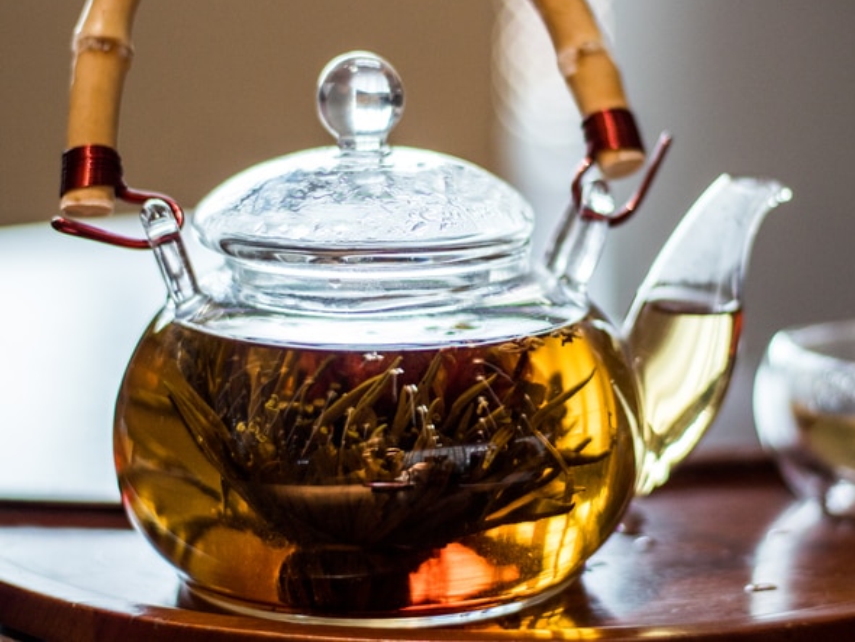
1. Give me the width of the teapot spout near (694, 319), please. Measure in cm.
It's about 2.7 cm across.
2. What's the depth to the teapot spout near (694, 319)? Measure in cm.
That's 51.9 cm.
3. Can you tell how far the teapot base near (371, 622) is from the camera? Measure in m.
The teapot base near (371, 622) sits about 0.444 m away.
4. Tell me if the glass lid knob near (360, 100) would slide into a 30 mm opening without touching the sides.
yes
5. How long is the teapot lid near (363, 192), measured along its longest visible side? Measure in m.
0.068 m or so.
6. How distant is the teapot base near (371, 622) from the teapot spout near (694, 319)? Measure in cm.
Roughly 12.3 cm in a straight line.
